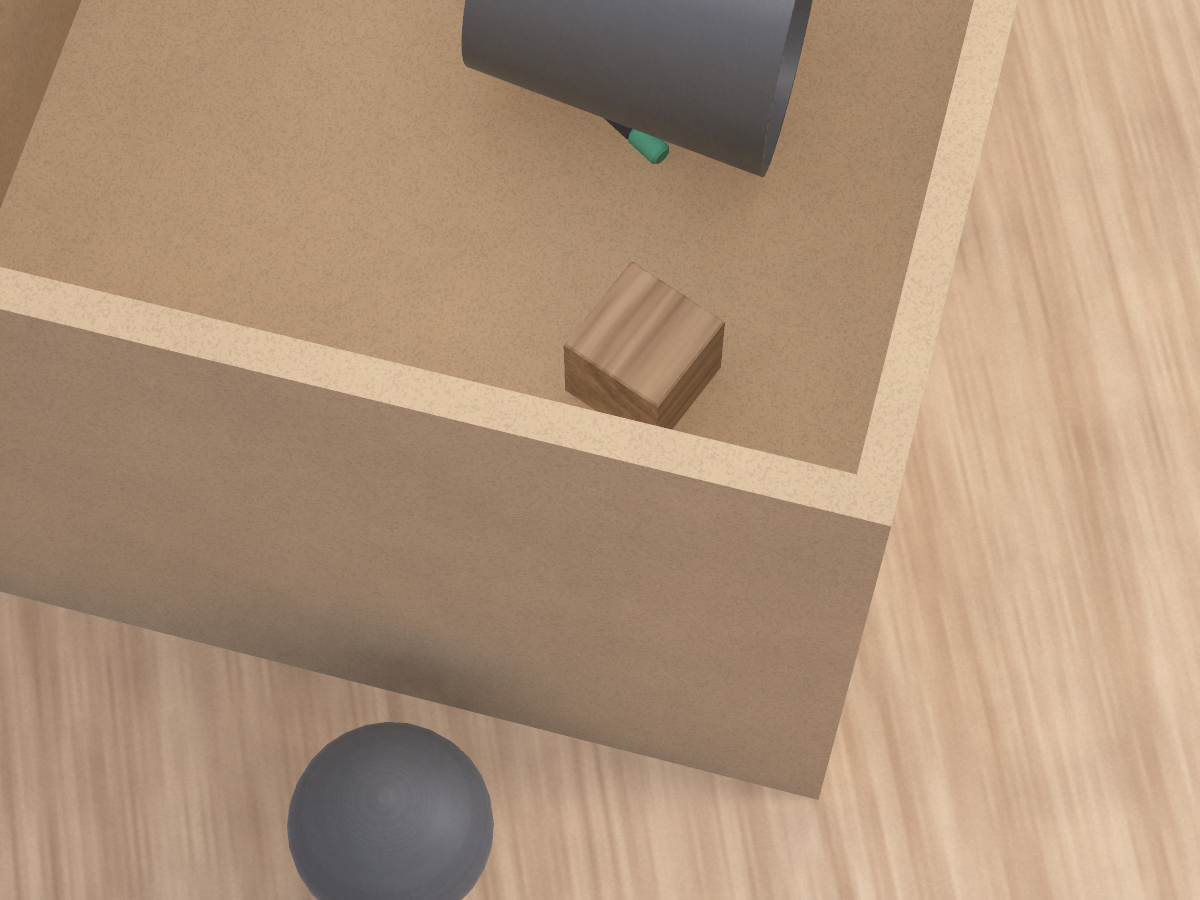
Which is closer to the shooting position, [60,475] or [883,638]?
[60,475]

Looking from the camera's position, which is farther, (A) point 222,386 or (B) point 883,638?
(B) point 883,638

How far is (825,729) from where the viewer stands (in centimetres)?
73.3

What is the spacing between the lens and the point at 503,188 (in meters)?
0.867

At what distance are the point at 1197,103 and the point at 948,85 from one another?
0.261 feet

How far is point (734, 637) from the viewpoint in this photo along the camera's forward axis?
684 millimetres

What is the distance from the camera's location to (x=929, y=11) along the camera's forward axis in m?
0.892

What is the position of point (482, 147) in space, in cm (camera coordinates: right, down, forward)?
(-3.7, -9.5, 87.3)

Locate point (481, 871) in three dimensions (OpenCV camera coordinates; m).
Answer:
(-0.032, 0.116, 0.759)

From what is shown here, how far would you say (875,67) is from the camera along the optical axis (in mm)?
884

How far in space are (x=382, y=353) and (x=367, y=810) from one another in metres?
0.167

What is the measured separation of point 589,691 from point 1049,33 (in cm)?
28.3

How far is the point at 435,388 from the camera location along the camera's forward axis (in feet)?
1.982

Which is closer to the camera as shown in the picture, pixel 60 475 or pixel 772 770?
pixel 60 475

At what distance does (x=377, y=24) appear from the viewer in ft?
2.921

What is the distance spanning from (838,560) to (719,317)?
242 mm

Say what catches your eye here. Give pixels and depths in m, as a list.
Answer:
- cube [643,351]: 0.809 m

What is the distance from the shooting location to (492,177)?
2.851 ft
